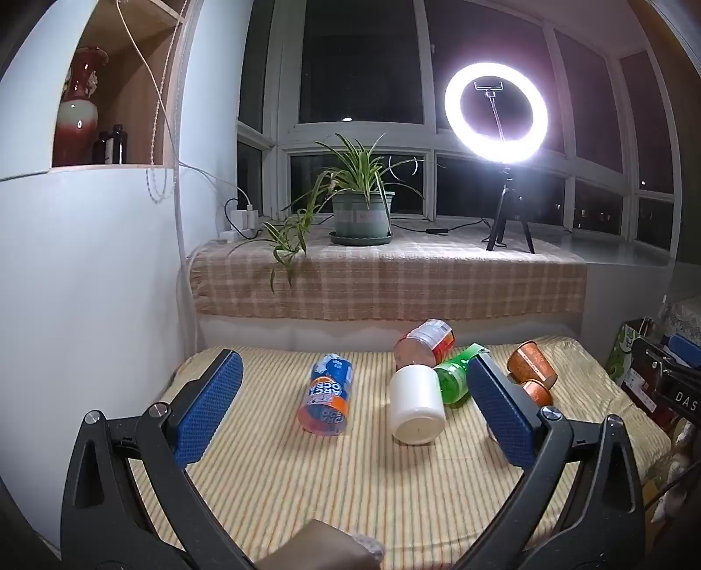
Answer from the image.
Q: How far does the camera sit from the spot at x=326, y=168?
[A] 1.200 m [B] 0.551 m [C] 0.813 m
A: [A] 1.200 m
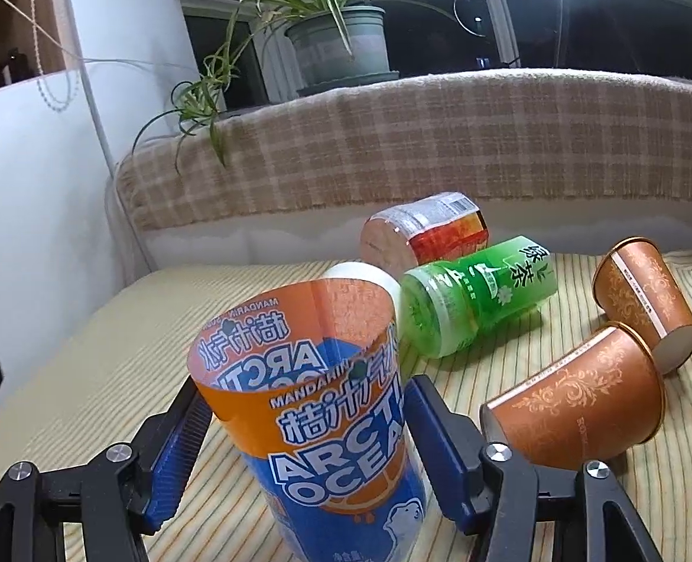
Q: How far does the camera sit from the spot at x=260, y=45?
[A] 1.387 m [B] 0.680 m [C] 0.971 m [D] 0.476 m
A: [C] 0.971 m
